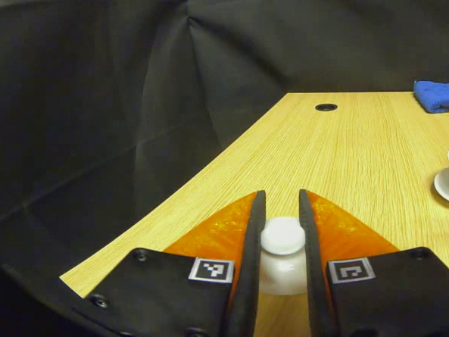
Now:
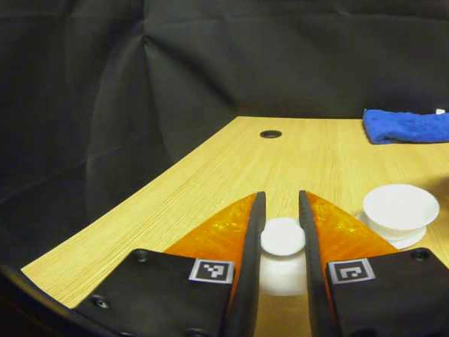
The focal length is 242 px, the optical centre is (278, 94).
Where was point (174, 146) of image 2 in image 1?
[223, 128]
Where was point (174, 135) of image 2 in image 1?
[223, 116]
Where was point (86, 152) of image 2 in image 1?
[136, 136]
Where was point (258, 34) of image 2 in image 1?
[307, 10]
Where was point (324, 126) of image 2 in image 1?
[378, 99]
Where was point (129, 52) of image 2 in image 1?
[174, 34]
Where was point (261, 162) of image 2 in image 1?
[324, 133]
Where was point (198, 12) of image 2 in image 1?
out of view
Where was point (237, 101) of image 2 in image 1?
[288, 77]
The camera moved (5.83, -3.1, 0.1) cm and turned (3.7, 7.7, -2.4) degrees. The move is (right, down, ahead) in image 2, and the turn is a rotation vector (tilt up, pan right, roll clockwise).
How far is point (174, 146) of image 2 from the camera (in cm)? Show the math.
Same point in image 1: (223, 128)
Lens distortion: too large to triangulate
Depth ≈ 75.0 cm
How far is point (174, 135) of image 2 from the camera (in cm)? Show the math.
Same point in image 1: (223, 116)
Lens distortion: too large to triangulate
Depth ≈ 73.7 cm
